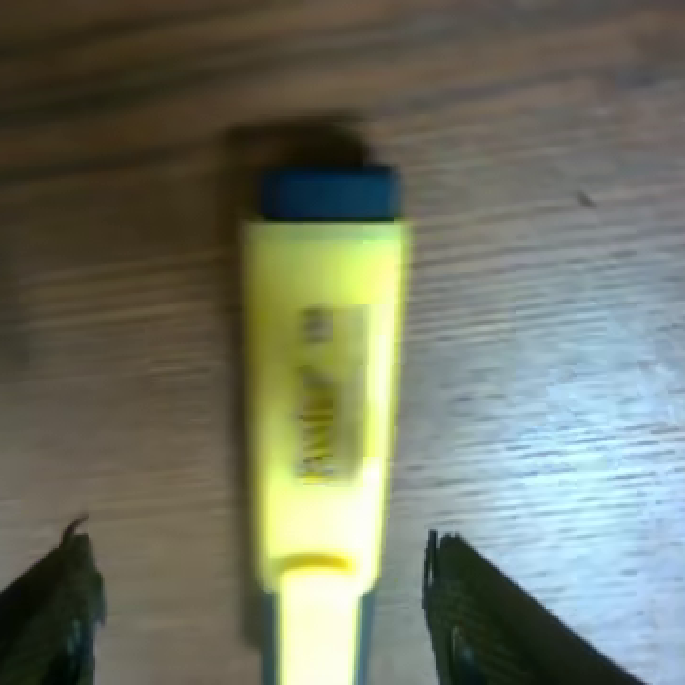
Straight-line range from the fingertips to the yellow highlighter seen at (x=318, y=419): 2.7 centimetres.
